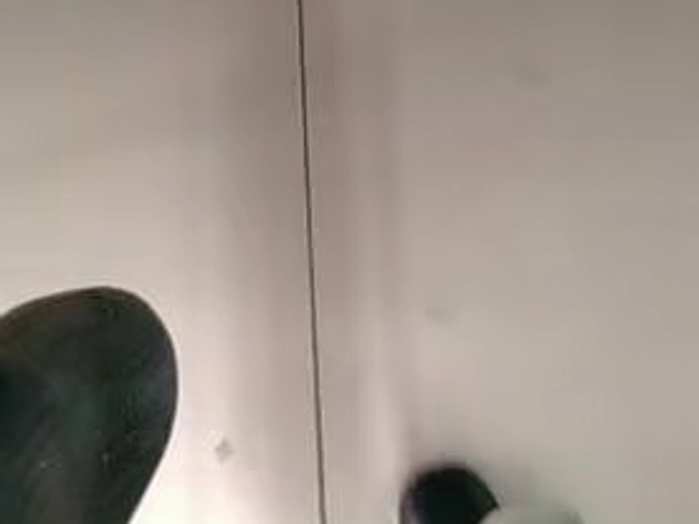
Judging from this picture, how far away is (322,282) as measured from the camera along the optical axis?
67.6 cm

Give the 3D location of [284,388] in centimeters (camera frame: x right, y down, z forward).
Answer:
(-4.1, 8.1, 66.8)

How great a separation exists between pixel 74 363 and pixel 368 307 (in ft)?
1.945

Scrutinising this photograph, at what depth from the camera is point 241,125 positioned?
2.273 ft

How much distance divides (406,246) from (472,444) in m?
0.135

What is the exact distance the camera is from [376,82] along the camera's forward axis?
70.4 cm

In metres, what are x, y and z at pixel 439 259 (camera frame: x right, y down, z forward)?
(0.060, -0.002, 0.682)

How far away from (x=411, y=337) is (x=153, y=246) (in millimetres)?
178

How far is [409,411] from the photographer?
2.173 ft

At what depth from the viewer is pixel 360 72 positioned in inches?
27.77

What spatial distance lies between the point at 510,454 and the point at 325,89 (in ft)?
0.891

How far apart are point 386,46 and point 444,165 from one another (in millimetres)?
93

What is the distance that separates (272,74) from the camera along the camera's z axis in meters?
0.700

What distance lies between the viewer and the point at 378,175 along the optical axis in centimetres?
69.1

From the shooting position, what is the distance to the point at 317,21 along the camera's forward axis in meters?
0.711

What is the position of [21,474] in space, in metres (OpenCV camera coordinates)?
(-0.023, 0.015, 0.072)

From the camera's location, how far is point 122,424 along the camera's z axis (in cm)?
9.1
